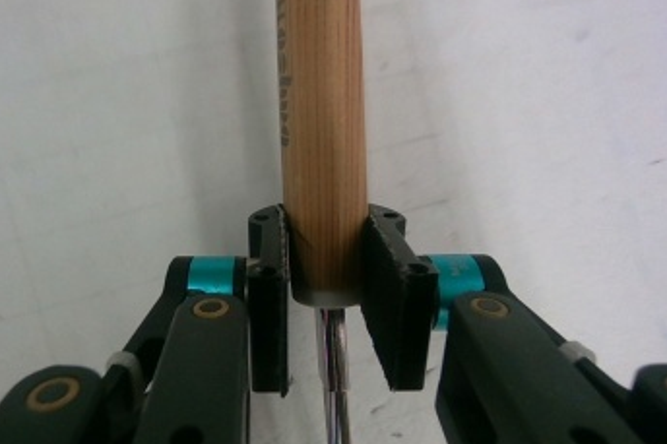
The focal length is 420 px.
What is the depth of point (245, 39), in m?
0.112
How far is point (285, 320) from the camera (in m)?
0.076
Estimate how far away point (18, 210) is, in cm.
10.5
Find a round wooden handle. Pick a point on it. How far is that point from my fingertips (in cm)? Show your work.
Where the fingertips would meet: at (312, 249), depth ≈ 11.2 cm
Round wooden handle: at (317, 16), depth ≈ 8.3 cm
Forward = object depth − fingertip depth = 8.3 − 11.2 = -2.9 cm
Right of the fingertips ≈ -0.1 cm
Down from the fingertips ≈ -4.8 cm
Distance = √(forward² + right² + down²) = √((-2.9)² + (-0.1)² + (-4.8)²) = 5.6 cm
